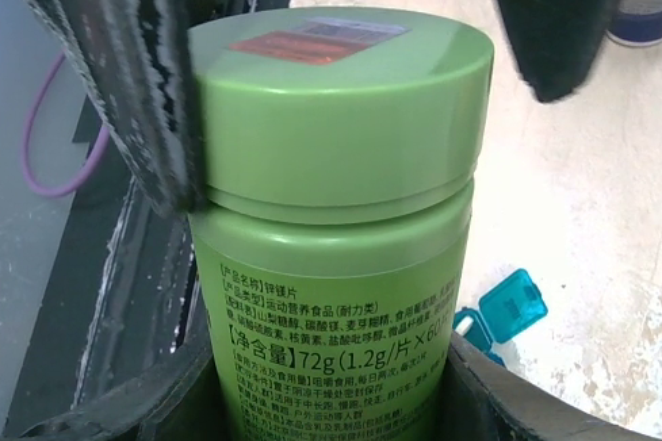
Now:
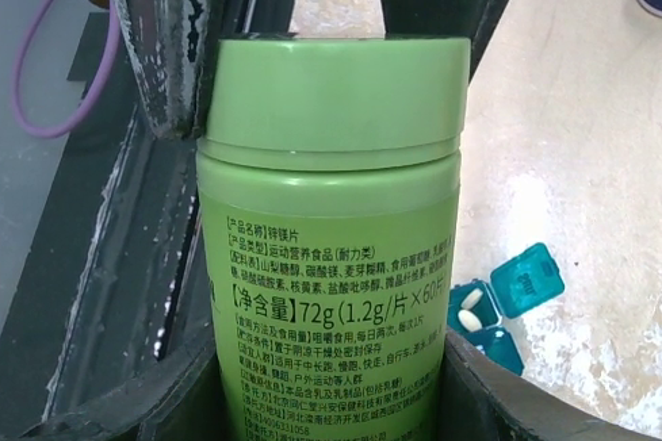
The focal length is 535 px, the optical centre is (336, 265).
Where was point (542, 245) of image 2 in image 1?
[523, 271]
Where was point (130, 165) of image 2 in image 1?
[133, 218]
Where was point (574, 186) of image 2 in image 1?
[556, 211]
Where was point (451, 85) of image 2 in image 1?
moved
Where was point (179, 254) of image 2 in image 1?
[182, 300]
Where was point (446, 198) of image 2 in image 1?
moved
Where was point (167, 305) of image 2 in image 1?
[172, 349]
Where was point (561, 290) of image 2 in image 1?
[544, 313]
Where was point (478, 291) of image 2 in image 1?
[469, 319]
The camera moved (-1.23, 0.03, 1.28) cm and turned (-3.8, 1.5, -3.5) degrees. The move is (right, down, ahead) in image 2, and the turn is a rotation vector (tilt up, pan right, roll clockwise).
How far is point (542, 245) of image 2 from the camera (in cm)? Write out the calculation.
In image 1: (523, 271)
Lens distortion: small
With the camera's turn undone = (523, 271) rotated by (3.8, -1.5, 3.5) degrees = (508, 247)
Parallax in x = 508 − 542 = -34 px
Pixels from centre = 508 − 336 = 172 px
Depth = (focal length × move right − pixels from centre × move ahead) ÷ parallax = (535 × (-1.23) − 172 × 1.28) ÷ (-34) = (-658.05 − 220.16) ÷ (-34) = -878.21 ÷ (-34) = 25.8 cm
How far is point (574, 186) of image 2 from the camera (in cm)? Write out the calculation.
In image 1: (556, 211)
Lens distortion: small
With the camera's turn undone = (556, 211) rotated by (3.8, -1.5, 3.5) degrees = (545, 189)
Parallax in x = 545 − 574 = -29 px
Pixels from centre = 545 − 336 = 209 px
Depth = (focal length × move right − pixels from centre × move ahead) ÷ parallax = (535 × (-1.23) − 209 × 1.28) ÷ (-29) = (-658.05 − 267.52) ÷ (-29) = -925.57 ÷ (-29) = 31.9 cm
